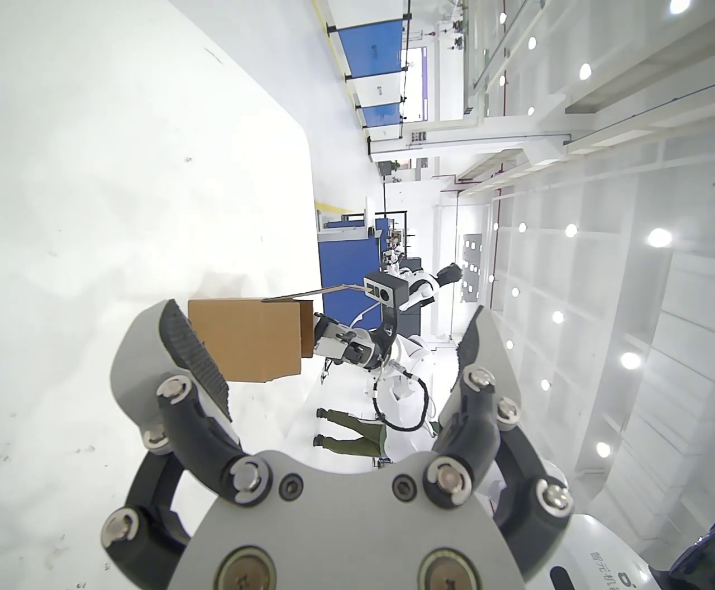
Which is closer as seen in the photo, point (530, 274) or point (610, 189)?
point (610, 189)

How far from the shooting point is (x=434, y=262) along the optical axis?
7.225m

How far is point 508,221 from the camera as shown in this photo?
682.6 centimetres

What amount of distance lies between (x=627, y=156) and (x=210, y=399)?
663.0cm

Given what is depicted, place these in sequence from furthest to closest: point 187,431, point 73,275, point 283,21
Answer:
point 283,21 > point 73,275 > point 187,431

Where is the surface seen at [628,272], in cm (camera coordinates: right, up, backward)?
(463.7, 49.1, -411.2)

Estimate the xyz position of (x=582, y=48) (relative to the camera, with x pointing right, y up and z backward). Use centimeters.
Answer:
(394.0, 426.6, -391.6)

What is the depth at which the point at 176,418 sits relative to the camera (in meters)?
0.068

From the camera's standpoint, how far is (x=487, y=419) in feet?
0.235

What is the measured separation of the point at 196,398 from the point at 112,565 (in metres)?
0.230

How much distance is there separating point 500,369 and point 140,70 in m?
0.333

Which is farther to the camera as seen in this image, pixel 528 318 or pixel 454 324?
pixel 454 324

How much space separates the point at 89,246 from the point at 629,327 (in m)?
6.421

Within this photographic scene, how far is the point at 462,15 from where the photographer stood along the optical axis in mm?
5243

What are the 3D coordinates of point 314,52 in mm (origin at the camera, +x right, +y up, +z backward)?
(-389, 2870, -2917)

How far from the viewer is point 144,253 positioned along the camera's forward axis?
0.710ft

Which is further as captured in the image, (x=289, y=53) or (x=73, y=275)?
(x=289, y=53)

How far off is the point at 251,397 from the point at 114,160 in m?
0.311

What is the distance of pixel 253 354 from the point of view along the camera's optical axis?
0.860ft

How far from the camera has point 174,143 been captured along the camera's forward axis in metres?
0.246

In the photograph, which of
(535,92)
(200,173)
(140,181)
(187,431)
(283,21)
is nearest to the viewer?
(187,431)

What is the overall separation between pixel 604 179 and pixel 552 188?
1147 mm

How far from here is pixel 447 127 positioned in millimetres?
5645
